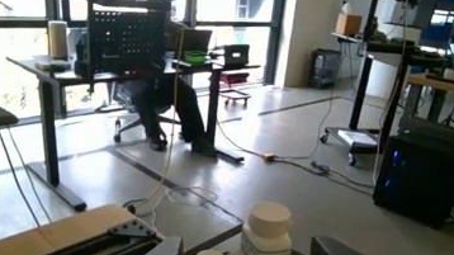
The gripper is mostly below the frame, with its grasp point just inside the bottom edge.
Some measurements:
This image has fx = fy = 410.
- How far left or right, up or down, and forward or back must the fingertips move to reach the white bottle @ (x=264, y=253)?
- The fingertips need to go 3.6 centimetres right, 14.4 centimetres down and 24.4 centimetres forward.
